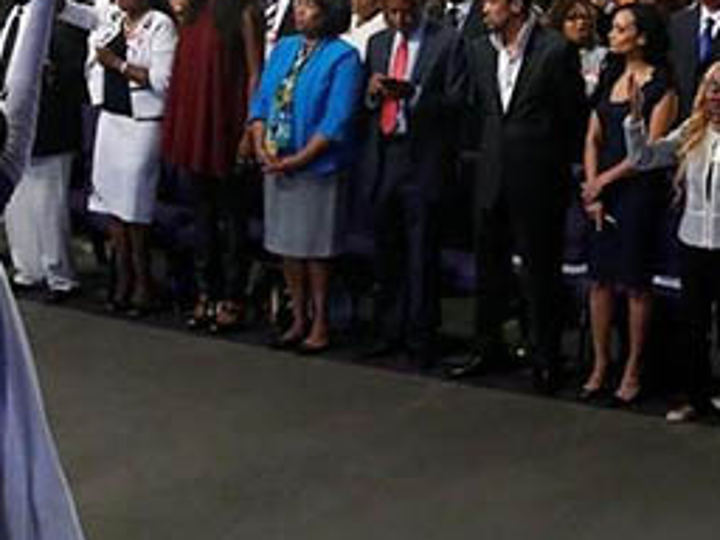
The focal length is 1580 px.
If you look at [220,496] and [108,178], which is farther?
[108,178]

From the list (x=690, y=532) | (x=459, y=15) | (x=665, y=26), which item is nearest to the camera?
(x=690, y=532)

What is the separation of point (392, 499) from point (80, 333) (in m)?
2.51

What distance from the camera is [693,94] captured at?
6678 millimetres

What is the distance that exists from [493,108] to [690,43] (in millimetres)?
957

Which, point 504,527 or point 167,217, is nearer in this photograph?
point 504,527

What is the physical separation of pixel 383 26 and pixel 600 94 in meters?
1.15

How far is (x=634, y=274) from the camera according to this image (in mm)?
6247

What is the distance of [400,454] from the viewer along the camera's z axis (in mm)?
5843

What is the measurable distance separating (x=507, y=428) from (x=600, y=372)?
58 cm

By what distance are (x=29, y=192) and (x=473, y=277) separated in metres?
2.33

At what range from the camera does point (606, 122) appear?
6325 mm

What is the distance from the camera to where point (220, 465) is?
5.70 meters

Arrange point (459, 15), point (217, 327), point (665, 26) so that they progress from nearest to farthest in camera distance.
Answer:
point (665, 26) → point (217, 327) → point (459, 15)

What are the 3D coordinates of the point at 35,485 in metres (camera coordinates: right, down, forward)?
(-0.89, 0.59, 4.38)

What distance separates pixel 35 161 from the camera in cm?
774

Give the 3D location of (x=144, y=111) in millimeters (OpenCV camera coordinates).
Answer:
(-1017, -751, 7450)

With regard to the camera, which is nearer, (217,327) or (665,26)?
(665,26)

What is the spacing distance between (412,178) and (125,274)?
5.66 feet

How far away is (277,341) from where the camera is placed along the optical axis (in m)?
7.19

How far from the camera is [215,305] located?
746 centimetres

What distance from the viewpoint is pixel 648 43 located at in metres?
6.17

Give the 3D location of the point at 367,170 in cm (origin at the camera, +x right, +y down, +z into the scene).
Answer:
(3, -44, 693)
